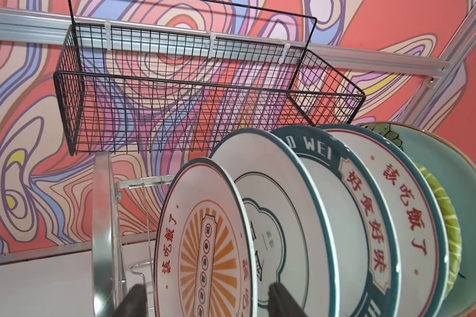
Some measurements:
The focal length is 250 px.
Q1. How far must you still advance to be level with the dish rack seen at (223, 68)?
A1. approximately 42.3 cm

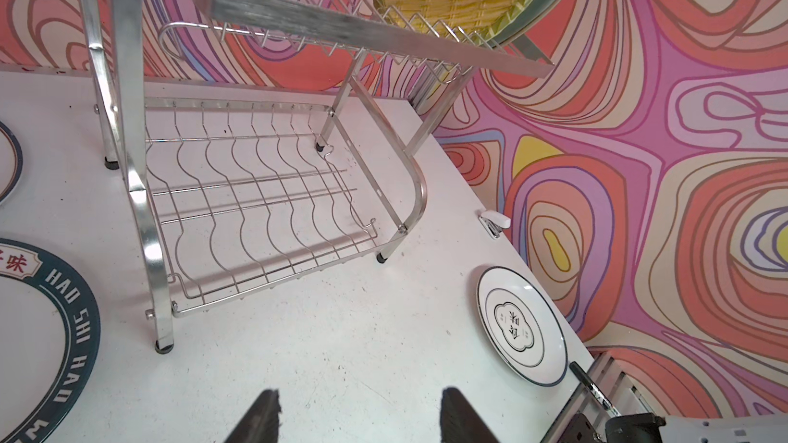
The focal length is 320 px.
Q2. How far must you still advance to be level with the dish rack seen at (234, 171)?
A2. approximately 40.4 cm

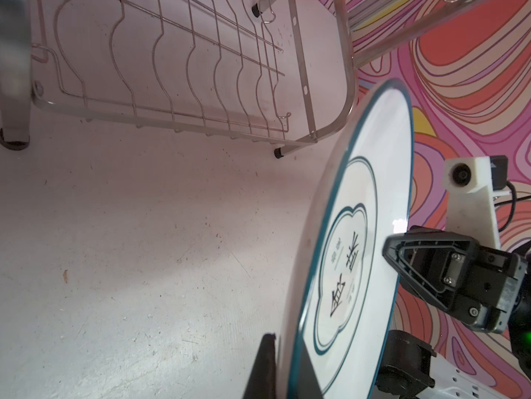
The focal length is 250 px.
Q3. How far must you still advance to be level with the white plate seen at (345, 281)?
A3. approximately 5.9 cm

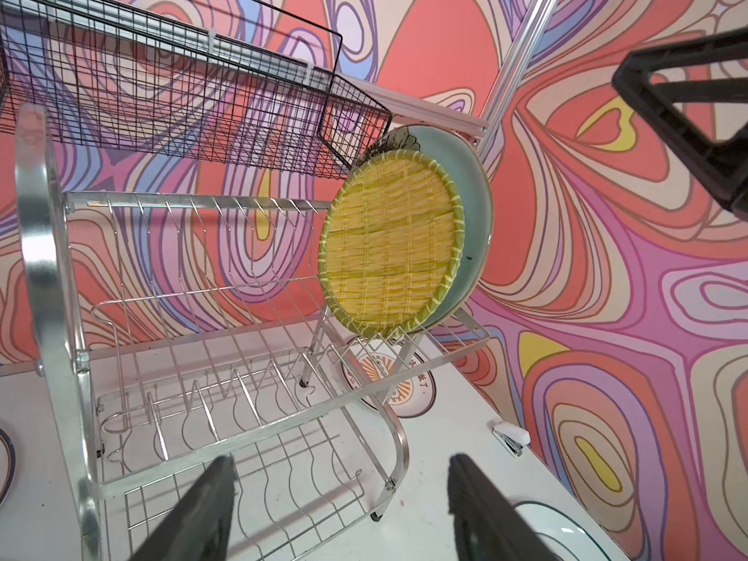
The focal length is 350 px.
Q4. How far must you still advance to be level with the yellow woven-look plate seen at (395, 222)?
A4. approximately 28.1 cm

